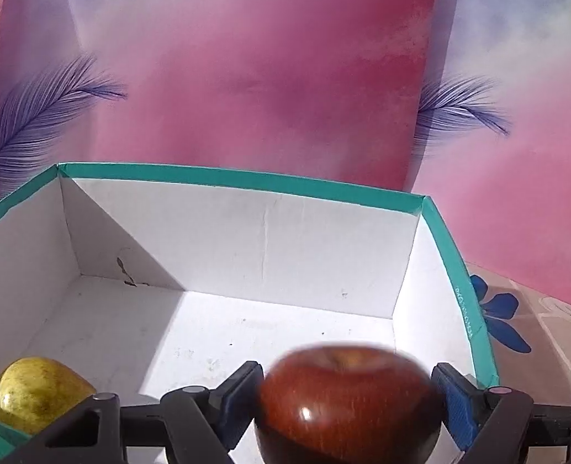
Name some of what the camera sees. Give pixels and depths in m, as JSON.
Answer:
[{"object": "dark red apple", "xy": [349, 421], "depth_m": 0.091}]

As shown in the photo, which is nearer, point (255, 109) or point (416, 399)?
point (416, 399)

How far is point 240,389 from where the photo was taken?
0.350ft

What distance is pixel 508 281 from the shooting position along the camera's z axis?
36.1 cm

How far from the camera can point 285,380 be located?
0.10m

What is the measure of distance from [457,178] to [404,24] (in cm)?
15.7

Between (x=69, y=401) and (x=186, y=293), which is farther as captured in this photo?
(x=186, y=293)

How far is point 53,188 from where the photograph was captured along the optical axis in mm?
280

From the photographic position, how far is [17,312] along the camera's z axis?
0.25m

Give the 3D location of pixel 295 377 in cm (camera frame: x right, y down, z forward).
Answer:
(0.2, 3.8, 10.3)

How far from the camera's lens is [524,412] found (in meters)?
0.07

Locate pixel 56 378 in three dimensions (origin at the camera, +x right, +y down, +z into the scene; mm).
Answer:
(-122, 71, 180)

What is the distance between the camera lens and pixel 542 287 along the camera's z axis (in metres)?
0.35

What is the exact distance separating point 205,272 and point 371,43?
9.23 inches

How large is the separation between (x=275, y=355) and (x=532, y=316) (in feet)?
0.77

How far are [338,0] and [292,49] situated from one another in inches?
2.26

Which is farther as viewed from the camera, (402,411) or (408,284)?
(408,284)

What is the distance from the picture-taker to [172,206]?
29.0 centimetres
